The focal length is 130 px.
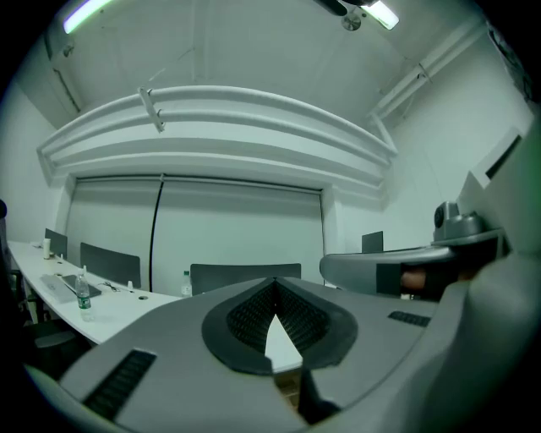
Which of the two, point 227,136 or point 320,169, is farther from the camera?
point 320,169

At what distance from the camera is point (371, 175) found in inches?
54.65

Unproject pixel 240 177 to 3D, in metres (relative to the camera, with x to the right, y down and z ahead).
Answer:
(-0.304, -0.367, 1.180)

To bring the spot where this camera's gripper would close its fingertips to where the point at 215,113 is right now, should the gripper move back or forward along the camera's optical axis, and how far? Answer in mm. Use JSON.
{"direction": "forward", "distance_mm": 602}

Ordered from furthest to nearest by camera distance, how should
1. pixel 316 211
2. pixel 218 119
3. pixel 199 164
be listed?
pixel 316 211 > pixel 199 164 > pixel 218 119

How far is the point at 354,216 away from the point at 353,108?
6.010ft

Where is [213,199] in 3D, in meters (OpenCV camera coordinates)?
(-0.549, -0.152, 1.130)

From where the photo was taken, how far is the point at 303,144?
46.00 inches

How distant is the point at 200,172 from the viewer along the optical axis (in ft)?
3.49

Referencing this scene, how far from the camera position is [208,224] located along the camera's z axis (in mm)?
1069

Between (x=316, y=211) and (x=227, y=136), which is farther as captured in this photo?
(x=316, y=211)

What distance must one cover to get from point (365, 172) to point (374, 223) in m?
0.65

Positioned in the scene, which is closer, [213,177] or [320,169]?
[213,177]

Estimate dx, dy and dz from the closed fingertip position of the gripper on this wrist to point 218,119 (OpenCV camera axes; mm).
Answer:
(-392, -740, 641)

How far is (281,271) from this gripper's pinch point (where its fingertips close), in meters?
0.86

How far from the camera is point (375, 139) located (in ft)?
2.79

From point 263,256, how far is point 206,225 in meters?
0.58

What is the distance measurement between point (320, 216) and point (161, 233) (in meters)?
1.62

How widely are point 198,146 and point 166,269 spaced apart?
1.13m

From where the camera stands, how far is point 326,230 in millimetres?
1298

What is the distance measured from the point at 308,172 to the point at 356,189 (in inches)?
27.95

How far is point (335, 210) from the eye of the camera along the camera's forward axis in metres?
1.21

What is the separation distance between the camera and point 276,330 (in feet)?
1.52

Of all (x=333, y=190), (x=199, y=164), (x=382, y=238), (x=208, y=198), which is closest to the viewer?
(x=382, y=238)

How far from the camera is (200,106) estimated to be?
1004 millimetres

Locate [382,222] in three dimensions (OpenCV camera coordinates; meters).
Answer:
(1.505, 0.102, 1.427)

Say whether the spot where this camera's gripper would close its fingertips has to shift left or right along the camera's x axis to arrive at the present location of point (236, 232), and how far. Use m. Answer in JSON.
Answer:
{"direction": "left", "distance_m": 0.330}
